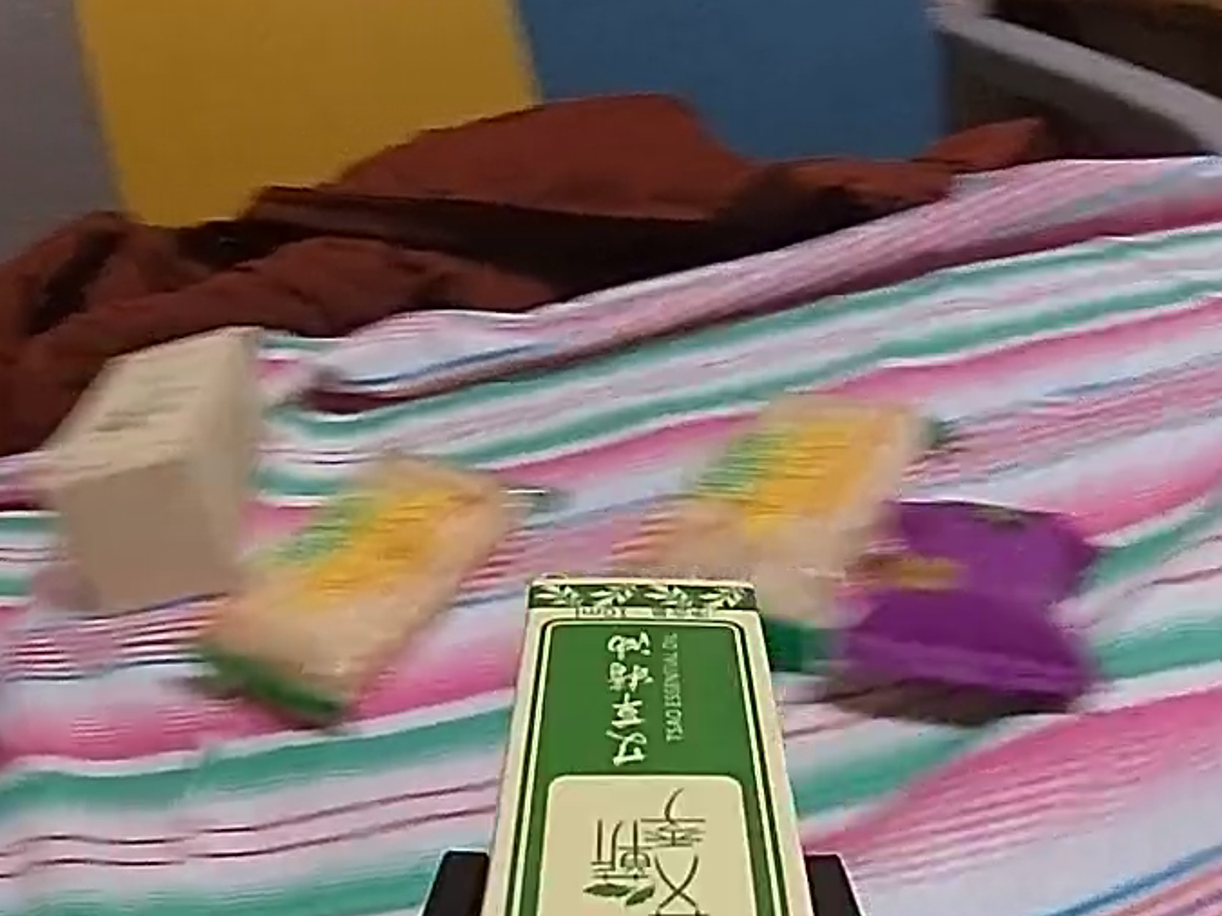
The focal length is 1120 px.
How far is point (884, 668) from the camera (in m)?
0.227
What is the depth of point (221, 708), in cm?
27.3
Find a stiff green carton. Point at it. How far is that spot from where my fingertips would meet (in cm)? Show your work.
Where the fingertips would meet: at (641, 902), depth ≈ 12.9 cm
Stiff green carton: at (643, 866), depth ≈ 10.3 cm
Ahead = object depth - fingertip depth = 10.3 - 12.9 = -2.6 cm
Right of the fingertips ≈ 0.0 cm
Down from the fingertips ≈ -1.1 cm
Distance = √(ahead² + right² + down²) = √((-2.6)² + 0.0² + (-1.1)²) = 2.8 cm
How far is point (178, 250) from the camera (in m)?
0.614
